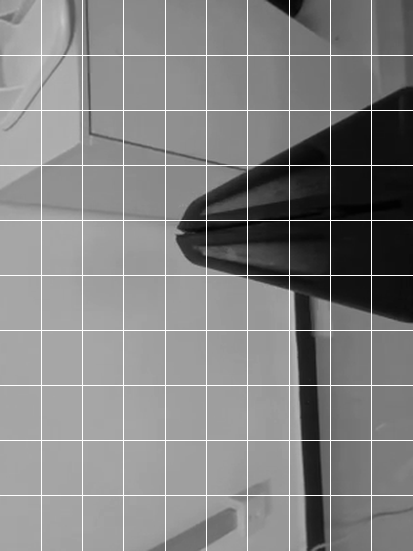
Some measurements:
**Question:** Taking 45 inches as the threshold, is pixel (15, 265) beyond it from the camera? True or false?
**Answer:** False

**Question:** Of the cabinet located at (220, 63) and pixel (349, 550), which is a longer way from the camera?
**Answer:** I'd go with pixel (349, 550).

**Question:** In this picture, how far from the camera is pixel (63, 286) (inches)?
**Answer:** It's about 22.7 inches away.

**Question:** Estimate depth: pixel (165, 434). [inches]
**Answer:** Around 26.1 inches.

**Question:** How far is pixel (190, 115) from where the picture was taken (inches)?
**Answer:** Pixel (190, 115) sits about 16.2 inches away.

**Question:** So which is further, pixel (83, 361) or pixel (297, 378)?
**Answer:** That would be pixel (297, 378).

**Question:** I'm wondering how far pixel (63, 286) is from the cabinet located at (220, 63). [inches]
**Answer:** Best guess: 13.2 inches.

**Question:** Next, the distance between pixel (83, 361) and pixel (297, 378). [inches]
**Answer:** 18.4 inches or so.

